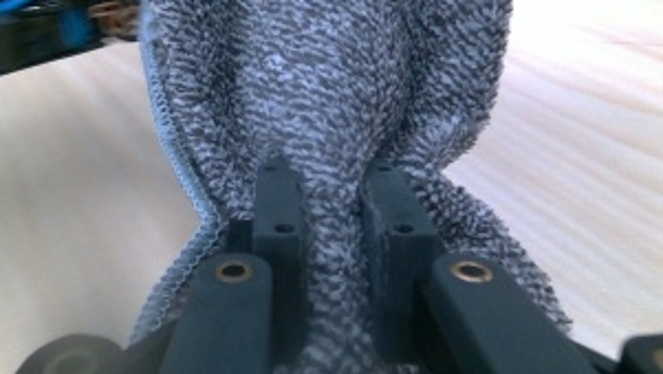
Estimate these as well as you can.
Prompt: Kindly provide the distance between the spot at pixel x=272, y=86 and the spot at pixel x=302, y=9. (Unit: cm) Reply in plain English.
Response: Just about 1.9 cm.

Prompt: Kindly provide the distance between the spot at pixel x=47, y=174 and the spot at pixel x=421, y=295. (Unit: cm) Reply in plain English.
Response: Just about 24.5 cm.

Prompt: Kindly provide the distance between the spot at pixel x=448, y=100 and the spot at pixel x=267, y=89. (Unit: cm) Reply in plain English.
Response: Just about 4.3 cm.

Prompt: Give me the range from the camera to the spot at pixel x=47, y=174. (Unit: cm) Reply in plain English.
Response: Estimated at 25.1 cm.

